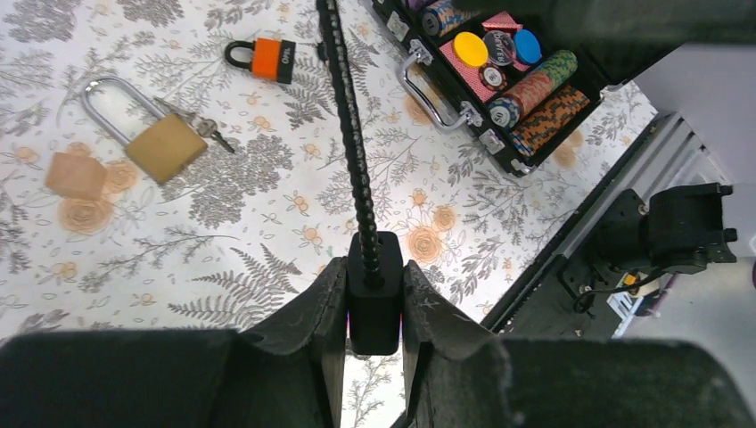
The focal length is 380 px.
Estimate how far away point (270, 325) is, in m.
0.083
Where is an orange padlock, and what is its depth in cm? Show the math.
Position in the image: (271, 64)
Opposite edges: (225, 55), (293, 62)
Size in the image = √((293 − 225)² + (62 − 55)²) = 68 px
Actual size ≈ 7.2 cm
Depth = focal length × actual size ÷ size in the image = 380 × 7.2 ÷ 68 = 40.2 cm
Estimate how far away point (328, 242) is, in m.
0.398
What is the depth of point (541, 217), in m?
0.497
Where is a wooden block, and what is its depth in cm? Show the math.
Position in the image: (77, 174)
Opposite edges: (72, 197), (79, 156)
Size in the image = √((79 − 72)² + (197 − 156)²) = 42 px
Actual size ≈ 3.5 cm
Depth = focal length × actual size ÷ size in the image = 380 × 3.5 ÷ 42 = 31.7 cm
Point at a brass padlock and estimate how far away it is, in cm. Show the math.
Position in the image: (164, 149)
Opposite edges: (91, 81), (186, 166)
Size in the image = √((186 − 91)² + (166 − 81)²) = 127 px
Actual size ≈ 12.3 cm
Depth = focal length × actual size ÷ size in the image = 380 × 12.3 ÷ 127 = 36.8 cm
